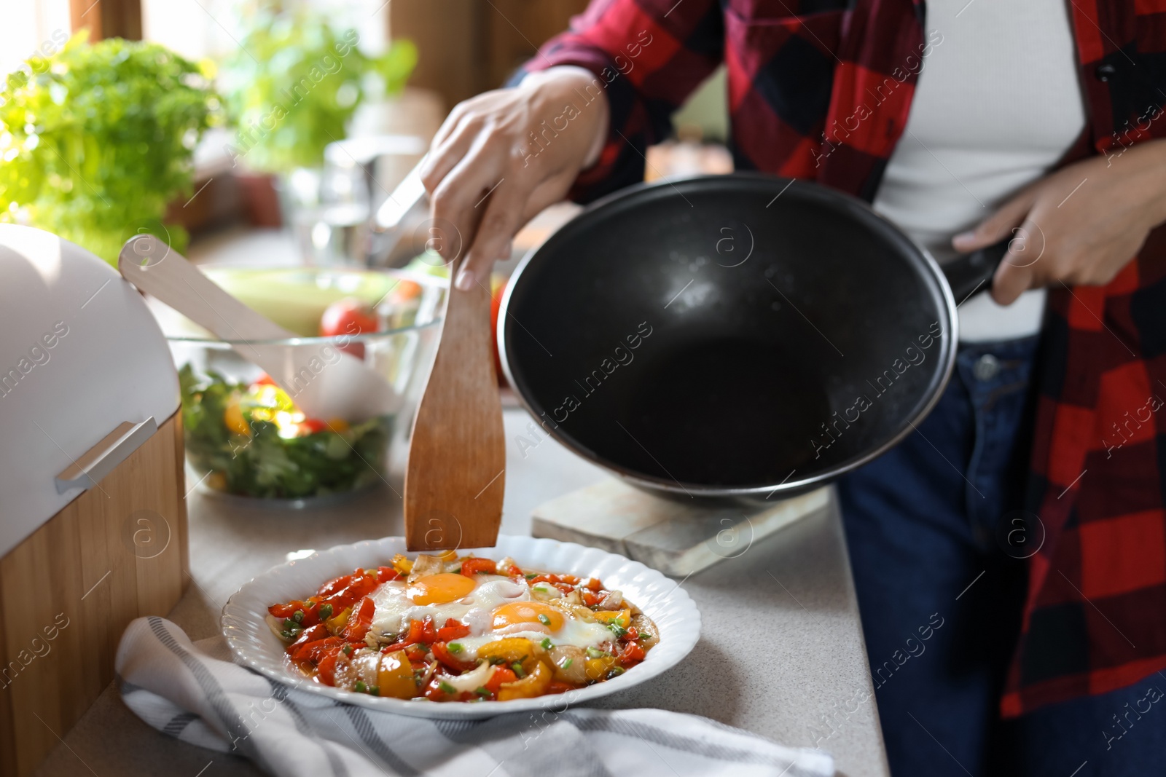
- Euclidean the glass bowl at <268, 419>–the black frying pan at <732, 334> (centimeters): 30.7
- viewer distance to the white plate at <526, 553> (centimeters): 84.3
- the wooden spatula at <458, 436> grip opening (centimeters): 5.2
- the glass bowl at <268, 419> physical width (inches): 7.9
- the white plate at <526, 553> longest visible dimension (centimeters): 25.1
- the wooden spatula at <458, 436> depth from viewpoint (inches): 32.8
